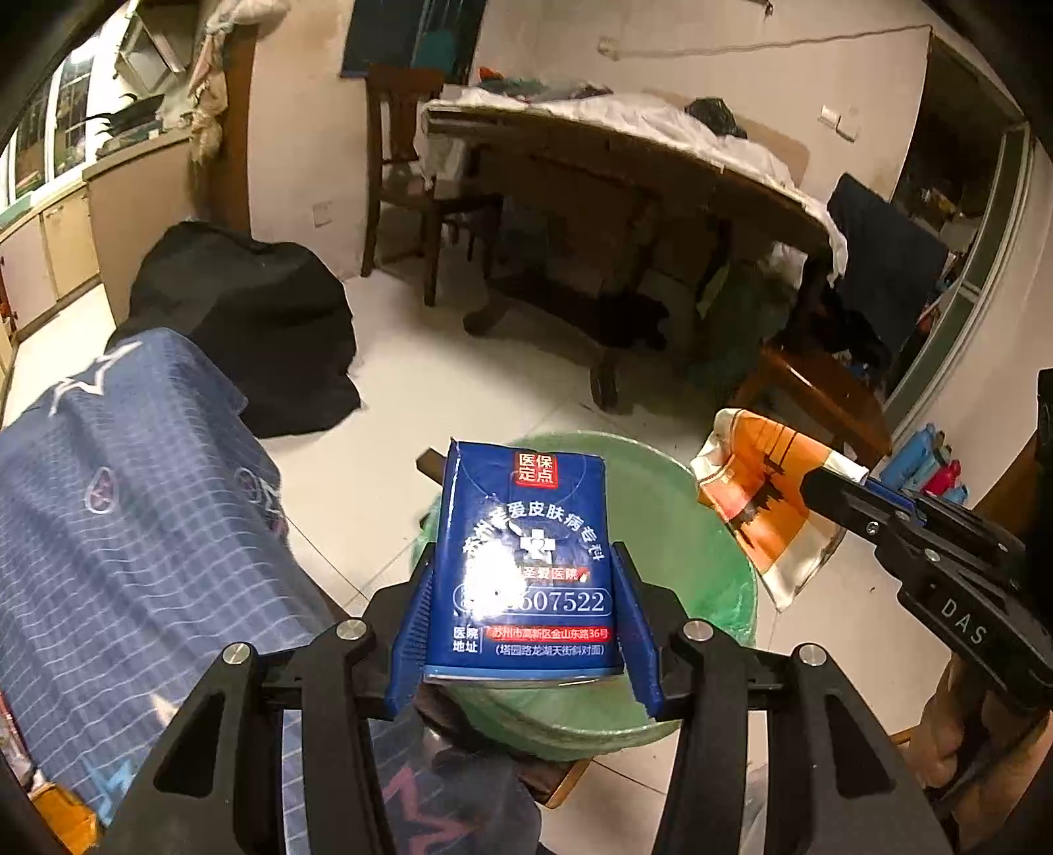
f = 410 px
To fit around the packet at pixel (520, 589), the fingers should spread 1.9 inches.
